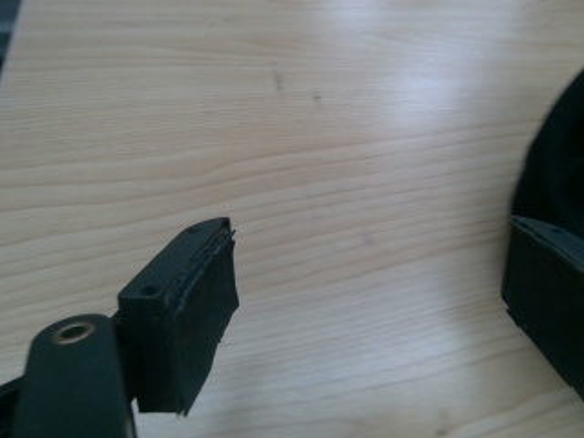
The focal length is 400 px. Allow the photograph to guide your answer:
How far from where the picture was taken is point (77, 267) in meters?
0.164

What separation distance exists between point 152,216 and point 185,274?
11.0cm

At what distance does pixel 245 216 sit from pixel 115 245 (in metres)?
0.054

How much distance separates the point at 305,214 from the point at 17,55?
0.196 m

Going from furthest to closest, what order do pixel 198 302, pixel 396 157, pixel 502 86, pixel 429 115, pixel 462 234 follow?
pixel 502 86, pixel 429 115, pixel 396 157, pixel 462 234, pixel 198 302

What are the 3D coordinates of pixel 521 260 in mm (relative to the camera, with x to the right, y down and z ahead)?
(57, 10, 93)

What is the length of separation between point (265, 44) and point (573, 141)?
189 mm

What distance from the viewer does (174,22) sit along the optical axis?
0.269 m

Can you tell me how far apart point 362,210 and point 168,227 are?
0.087 m

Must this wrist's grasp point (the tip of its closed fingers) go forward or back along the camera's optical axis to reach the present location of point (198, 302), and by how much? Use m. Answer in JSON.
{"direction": "back", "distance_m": 0.032}

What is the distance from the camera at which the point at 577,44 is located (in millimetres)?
284

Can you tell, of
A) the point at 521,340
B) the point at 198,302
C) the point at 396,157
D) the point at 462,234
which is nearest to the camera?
the point at 198,302

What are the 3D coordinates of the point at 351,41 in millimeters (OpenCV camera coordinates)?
(41, -122, 268)

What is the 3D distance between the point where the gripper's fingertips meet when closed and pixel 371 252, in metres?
0.062

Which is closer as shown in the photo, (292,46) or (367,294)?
(367,294)

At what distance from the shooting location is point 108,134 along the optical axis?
20.7 centimetres

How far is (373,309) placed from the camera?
156 mm

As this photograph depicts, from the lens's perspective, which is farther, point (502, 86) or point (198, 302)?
point (502, 86)

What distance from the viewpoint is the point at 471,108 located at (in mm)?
233

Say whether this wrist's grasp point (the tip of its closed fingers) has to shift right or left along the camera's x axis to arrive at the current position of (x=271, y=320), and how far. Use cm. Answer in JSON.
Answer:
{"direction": "left", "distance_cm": 2.8}

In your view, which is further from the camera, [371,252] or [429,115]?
[429,115]

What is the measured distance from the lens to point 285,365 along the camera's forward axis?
0.470 feet

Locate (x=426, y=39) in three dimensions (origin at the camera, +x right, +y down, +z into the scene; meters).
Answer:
(0.096, -0.129, 0.275)

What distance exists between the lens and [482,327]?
0.500 feet

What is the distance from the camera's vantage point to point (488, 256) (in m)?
0.172

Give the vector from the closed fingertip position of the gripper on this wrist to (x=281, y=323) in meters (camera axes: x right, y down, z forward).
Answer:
(-0.024, 0.032, 0.040)

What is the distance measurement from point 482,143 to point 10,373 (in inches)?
9.24
